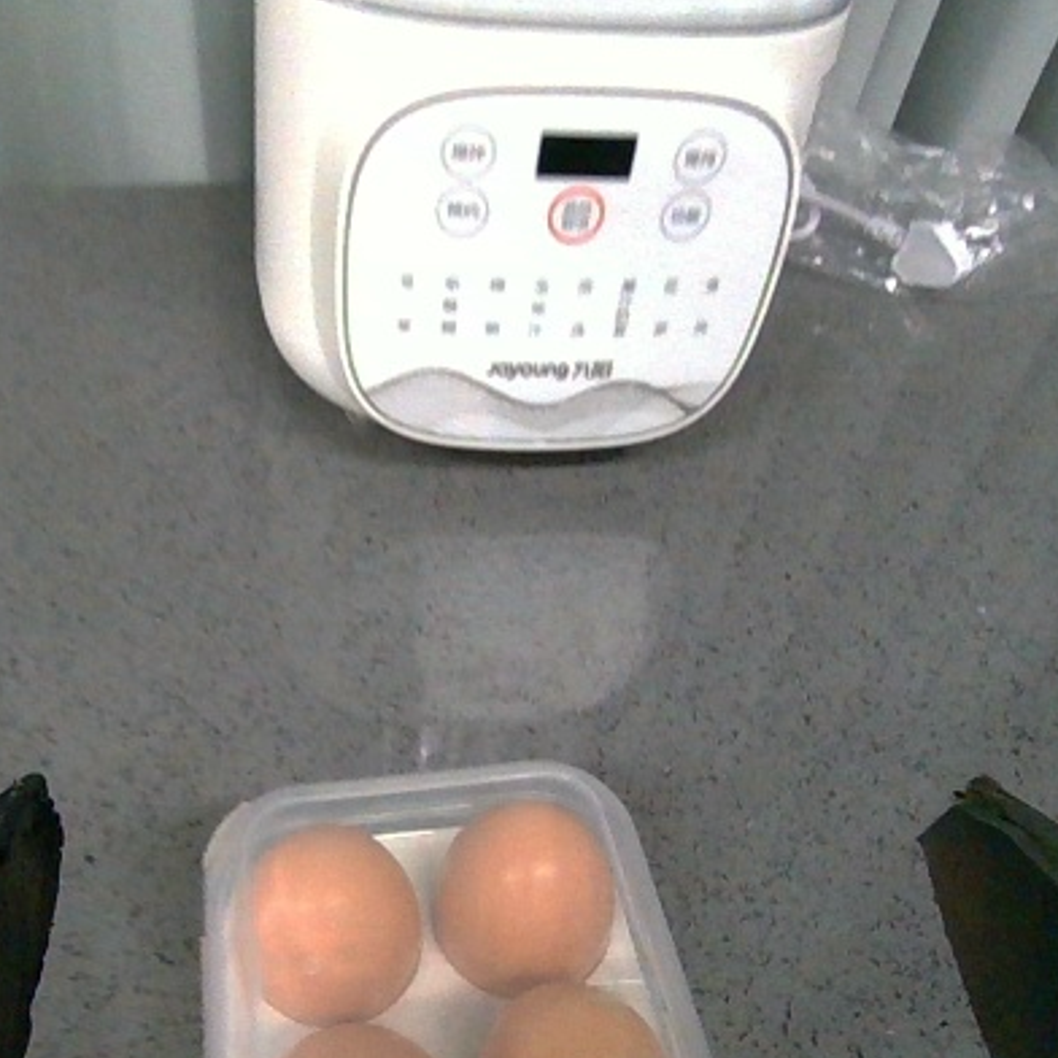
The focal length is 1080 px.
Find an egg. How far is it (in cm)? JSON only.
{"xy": [524, 892], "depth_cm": 23.3}
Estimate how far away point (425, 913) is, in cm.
24.7
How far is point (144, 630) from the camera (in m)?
0.359
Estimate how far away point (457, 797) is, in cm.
25.0
